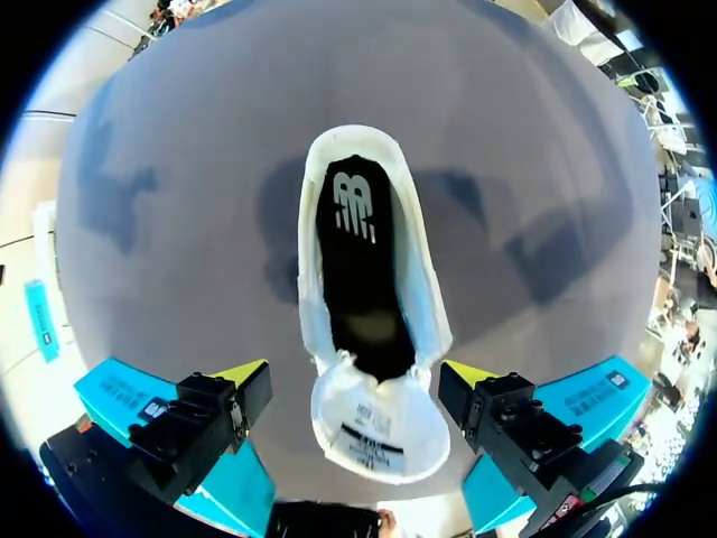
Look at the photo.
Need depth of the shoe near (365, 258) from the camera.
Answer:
Somewhere near 18.3 cm.
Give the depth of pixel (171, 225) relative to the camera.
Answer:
Estimated at 21.7 cm.
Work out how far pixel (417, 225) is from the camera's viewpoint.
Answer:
Its depth is about 12.7 cm.
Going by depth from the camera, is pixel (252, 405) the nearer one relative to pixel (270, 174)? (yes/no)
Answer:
yes
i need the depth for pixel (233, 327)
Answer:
Around 24.3 cm.
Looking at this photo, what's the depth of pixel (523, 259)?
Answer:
The camera is 21.9 cm from pixel (523, 259).
